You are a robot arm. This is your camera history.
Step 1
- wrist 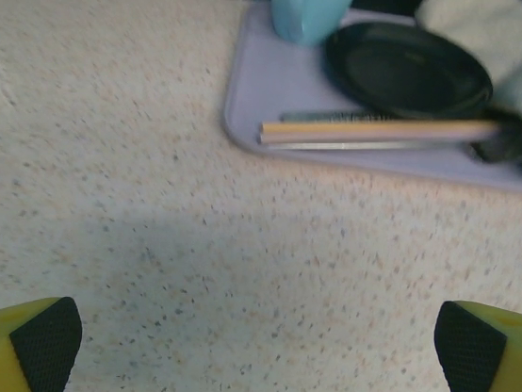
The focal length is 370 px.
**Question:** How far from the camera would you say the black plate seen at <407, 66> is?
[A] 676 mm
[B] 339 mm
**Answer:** B

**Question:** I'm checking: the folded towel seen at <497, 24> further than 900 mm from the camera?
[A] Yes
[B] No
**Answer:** B

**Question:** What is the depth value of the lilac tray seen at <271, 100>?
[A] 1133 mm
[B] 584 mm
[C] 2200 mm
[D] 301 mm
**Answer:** D

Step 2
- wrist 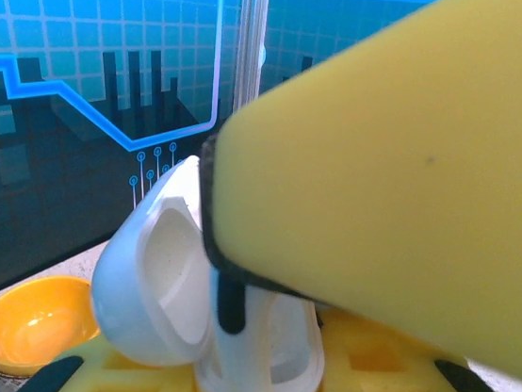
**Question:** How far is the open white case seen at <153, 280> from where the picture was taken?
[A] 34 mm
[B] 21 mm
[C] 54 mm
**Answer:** C

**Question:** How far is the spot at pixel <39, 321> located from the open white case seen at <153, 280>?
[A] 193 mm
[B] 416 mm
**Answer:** B

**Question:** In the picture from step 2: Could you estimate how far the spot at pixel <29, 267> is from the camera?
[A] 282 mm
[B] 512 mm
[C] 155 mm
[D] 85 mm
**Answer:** B

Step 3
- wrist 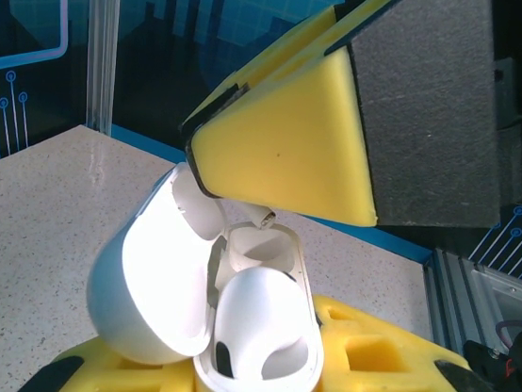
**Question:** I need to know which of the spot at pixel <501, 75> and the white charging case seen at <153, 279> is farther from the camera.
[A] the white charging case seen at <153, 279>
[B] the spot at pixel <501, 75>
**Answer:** B

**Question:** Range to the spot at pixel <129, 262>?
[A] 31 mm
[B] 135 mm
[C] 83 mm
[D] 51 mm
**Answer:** D

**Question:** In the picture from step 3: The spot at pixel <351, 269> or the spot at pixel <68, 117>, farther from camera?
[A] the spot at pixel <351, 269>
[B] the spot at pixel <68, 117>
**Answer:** B

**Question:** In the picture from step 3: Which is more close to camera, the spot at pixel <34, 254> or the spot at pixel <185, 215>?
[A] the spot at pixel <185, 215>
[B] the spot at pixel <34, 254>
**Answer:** A

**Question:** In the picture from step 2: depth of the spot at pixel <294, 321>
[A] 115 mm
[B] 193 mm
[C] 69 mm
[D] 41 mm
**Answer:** C

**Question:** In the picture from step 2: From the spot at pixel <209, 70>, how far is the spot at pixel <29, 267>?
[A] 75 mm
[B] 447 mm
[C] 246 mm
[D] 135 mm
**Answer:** B

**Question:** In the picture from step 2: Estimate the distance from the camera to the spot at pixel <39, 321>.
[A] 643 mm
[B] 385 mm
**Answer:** B

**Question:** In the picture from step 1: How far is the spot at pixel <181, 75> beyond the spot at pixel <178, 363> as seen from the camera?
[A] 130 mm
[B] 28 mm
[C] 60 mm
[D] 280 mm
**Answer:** A

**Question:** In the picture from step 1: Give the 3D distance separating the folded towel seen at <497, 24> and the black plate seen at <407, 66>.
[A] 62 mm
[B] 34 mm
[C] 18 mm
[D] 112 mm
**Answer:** D

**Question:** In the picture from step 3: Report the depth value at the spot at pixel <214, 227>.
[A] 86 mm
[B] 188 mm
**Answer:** A

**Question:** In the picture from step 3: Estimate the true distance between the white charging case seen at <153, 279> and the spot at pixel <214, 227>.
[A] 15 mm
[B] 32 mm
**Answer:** B

